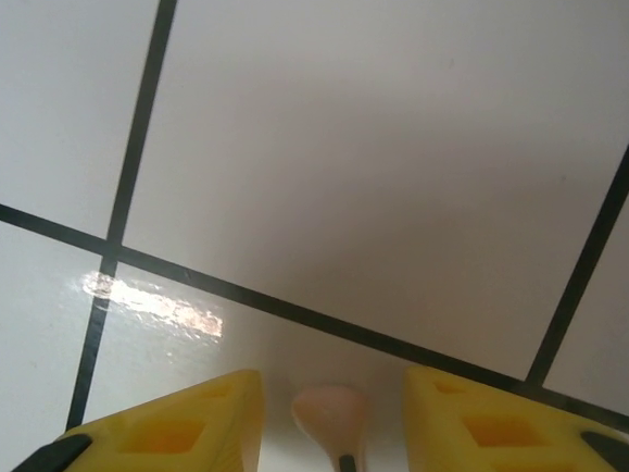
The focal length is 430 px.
<question>What's the distance to the point at (441, 148) from the camera position, in cm?</question>
<answer>About 8.7 cm</answer>
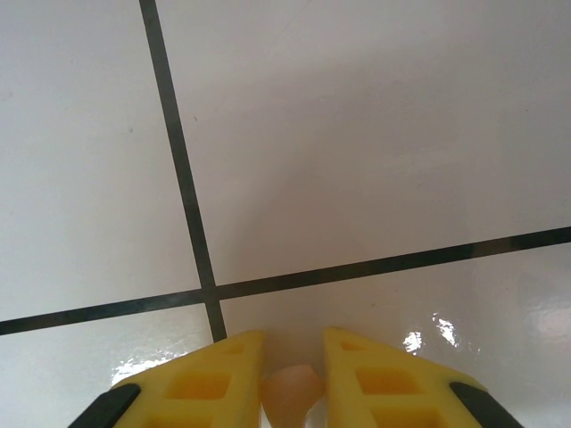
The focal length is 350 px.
<question>What's the distance to the point at (175, 176) from the camera position, in cm?</question>
<answer>About 9.0 cm</answer>
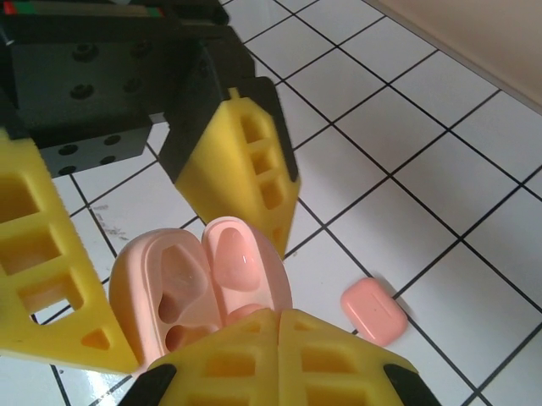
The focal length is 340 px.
<question>What's the distance to the point at (110, 205) from the camera position, in cm?</question>
<answer>About 39.8 cm</answer>
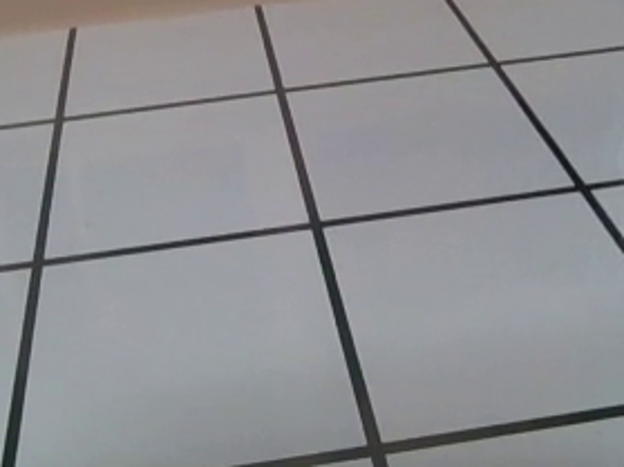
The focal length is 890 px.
<question>What's the distance to the point at (452, 456) from the camera position, in cm?</question>
<answer>About 24.0 cm</answer>
